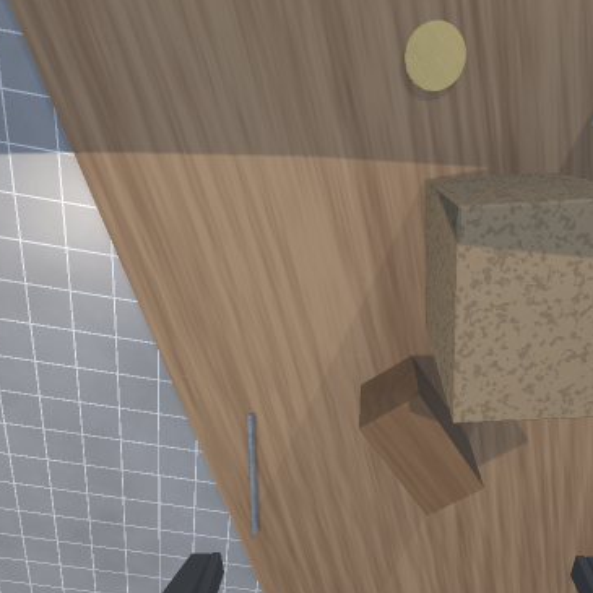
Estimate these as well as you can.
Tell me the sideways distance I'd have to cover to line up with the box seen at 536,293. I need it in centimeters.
3.9 to the right

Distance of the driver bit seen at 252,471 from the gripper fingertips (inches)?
6.0

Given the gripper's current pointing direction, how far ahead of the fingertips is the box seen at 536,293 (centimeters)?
3.6

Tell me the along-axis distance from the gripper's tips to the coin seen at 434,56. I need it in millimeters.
123

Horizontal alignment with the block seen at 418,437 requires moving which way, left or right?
right

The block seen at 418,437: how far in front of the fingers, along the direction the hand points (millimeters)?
81

